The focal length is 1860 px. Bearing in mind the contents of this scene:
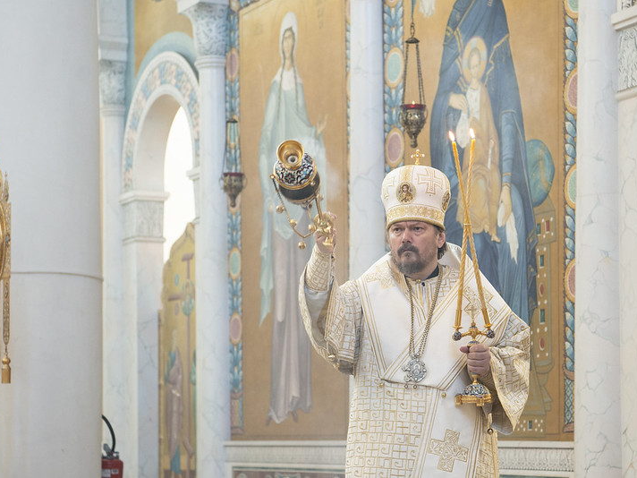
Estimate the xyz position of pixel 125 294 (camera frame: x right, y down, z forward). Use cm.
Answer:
(-256, 73, 2475)

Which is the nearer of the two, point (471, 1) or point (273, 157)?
point (471, 1)

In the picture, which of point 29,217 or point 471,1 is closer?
point 29,217

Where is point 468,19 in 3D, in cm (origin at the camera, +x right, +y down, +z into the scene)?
(118, -172, 1460)

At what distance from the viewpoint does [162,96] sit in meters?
23.4

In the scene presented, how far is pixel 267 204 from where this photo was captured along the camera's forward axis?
19552 millimetres

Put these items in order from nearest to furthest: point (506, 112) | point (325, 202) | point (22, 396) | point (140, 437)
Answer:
point (22, 396) → point (506, 112) → point (325, 202) → point (140, 437)

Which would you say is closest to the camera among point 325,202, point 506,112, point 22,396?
point 22,396

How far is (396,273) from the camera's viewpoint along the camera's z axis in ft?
25.2

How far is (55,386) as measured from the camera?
11371 millimetres

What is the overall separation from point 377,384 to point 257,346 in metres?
12.4

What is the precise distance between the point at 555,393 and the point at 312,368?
5464 millimetres

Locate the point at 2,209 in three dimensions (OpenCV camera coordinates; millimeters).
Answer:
(-1963, -186, 11572)

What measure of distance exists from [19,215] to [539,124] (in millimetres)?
3962

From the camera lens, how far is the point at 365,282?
25.1 feet

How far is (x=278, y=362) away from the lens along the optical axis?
19.1 m

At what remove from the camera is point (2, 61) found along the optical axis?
454 inches

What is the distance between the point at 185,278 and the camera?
2336 centimetres

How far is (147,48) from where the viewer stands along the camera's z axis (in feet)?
79.7

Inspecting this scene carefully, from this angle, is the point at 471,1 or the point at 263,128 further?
the point at 263,128

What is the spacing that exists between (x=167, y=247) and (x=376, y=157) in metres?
9.80

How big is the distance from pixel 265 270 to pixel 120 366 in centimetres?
574

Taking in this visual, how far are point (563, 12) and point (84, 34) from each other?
337 cm
